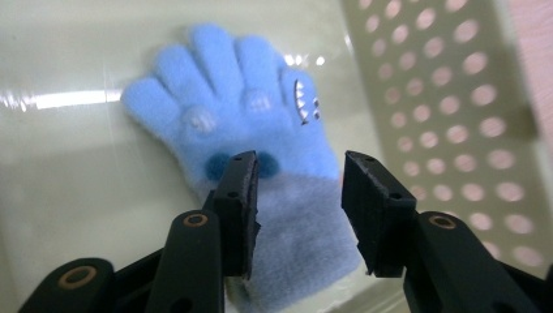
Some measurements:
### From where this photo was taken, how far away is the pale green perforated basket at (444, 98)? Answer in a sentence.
That's 14.3 centimeters.

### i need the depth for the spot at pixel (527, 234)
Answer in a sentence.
The depth is 12.4 centimeters.

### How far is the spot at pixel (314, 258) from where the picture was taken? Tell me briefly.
About 12.5 centimeters from the camera.

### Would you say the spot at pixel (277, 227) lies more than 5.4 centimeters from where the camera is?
Yes

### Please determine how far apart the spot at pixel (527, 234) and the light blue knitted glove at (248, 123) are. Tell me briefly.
Close to 13.4 centimeters.

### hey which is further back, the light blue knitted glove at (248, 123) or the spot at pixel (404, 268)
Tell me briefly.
Probably the light blue knitted glove at (248, 123).

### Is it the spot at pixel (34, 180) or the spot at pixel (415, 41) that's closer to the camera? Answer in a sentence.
The spot at pixel (34, 180) is closer.

